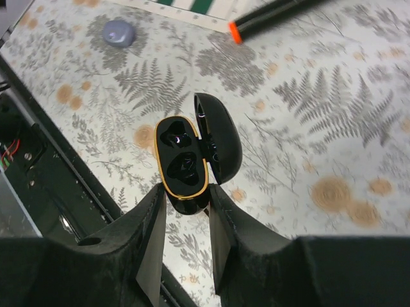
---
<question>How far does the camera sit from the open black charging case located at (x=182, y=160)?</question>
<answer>Roughly 13.9 cm from the viewpoint.</answer>
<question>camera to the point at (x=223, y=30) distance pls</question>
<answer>44.8 cm from the camera.</answer>
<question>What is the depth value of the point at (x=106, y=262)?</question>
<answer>The point at (x=106, y=262) sits about 4.2 cm away.</answer>
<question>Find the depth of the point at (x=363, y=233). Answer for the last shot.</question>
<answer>Depth: 34.1 cm.</answer>
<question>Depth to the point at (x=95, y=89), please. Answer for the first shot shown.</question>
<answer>The point at (x=95, y=89) sits about 51.4 cm away.</answer>
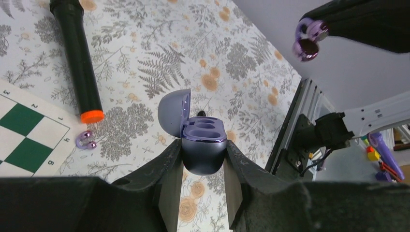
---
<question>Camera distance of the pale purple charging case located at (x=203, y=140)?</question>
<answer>I'd say 11.6 cm.</answer>
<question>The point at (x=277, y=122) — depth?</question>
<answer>I'd say 59.1 cm.</answer>
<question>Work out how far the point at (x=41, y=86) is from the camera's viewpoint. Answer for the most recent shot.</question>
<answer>Somewhere near 31.8 cm.</answer>
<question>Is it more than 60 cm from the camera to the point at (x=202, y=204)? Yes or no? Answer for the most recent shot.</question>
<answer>no</answer>
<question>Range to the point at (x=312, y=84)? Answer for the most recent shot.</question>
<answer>Close to 79.0 cm.</answer>
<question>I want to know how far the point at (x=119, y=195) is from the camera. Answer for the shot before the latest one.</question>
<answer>45.5 cm or so.</answer>
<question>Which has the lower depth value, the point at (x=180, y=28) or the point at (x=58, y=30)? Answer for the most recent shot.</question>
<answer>The point at (x=58, y=30) sits closer.</answer>
